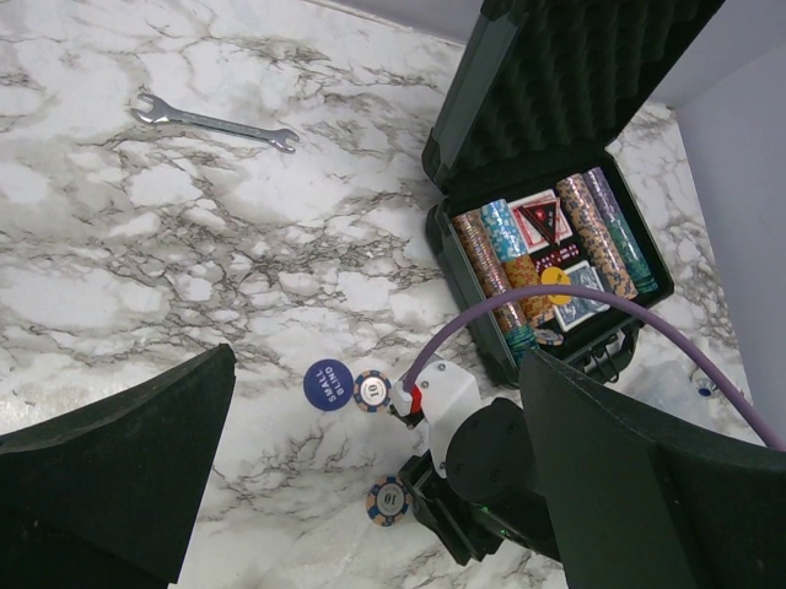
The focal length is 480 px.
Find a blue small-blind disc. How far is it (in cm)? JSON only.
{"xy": [328, 383], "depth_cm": 44.6}
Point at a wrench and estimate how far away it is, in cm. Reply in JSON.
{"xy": [162, 113], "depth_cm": 44.0}
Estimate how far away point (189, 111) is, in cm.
45.2
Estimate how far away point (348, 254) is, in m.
0.491
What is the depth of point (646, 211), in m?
0.750
